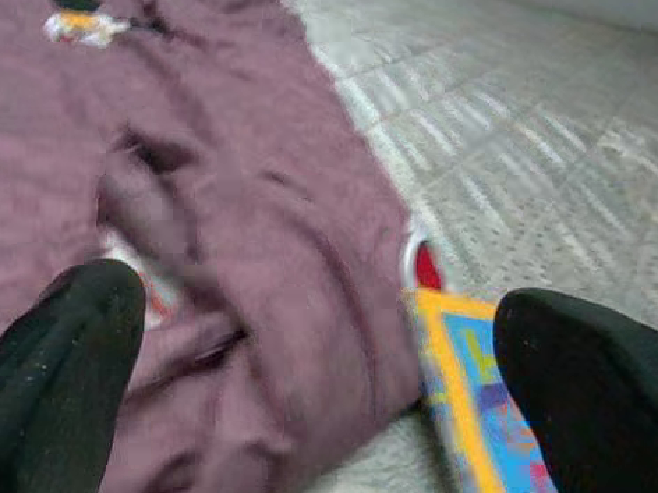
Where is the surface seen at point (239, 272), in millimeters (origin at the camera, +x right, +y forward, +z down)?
(-36, 221, 10)

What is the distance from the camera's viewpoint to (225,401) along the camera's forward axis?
18.8 cm

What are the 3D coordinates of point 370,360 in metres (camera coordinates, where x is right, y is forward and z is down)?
(0.019, 0.260, 0.052)

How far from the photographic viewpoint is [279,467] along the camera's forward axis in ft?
0.619

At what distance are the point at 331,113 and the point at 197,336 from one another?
370mm

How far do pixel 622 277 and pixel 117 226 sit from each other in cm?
42.3

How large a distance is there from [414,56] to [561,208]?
38.8 cm

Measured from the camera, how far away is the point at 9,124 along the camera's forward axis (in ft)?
1.258

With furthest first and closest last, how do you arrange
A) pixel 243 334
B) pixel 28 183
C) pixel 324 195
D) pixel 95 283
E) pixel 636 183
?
pixel 636 183 > pixel 324 195 > pixel 28 183 > pixel 243 334 > pixel 95 283

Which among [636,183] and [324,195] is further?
[636,183]

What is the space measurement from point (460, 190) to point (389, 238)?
187 millimetres

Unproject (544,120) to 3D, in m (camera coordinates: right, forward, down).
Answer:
(0.285, 0.776, -0.168)

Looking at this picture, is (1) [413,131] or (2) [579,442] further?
(1) [413,131]

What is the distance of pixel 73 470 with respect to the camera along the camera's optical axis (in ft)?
0.224

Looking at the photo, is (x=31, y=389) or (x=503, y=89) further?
(x=503, y=89)

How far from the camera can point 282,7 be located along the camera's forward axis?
788 millimetres

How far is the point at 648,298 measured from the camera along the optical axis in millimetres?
481

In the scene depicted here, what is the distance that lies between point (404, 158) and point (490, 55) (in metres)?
0.519

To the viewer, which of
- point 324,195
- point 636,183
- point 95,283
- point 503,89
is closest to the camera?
point 95,283

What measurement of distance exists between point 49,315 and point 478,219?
0.467 meters

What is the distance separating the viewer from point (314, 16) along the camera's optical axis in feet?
2.917

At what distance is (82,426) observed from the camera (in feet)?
0.233

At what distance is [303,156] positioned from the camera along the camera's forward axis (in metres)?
0.443
